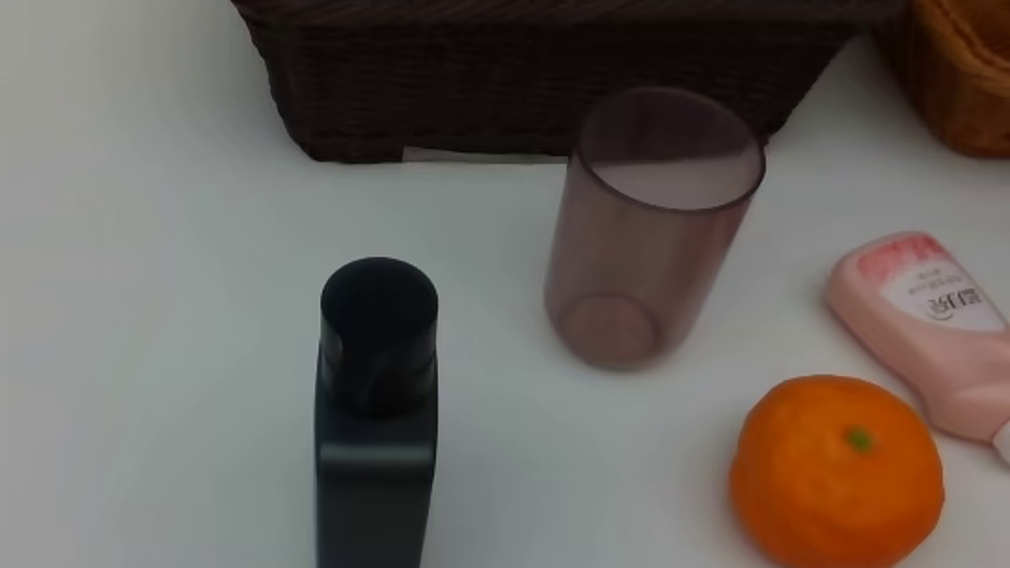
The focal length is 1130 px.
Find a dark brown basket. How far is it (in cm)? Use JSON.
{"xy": [546, 41], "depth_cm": 46.8}
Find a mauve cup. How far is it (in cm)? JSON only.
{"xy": [647, 228], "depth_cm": 38.8}
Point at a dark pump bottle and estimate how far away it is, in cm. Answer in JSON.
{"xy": [377, 451], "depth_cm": 29.6}
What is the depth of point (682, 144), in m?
0.413
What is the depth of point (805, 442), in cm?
39.2
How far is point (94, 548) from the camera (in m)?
0.406
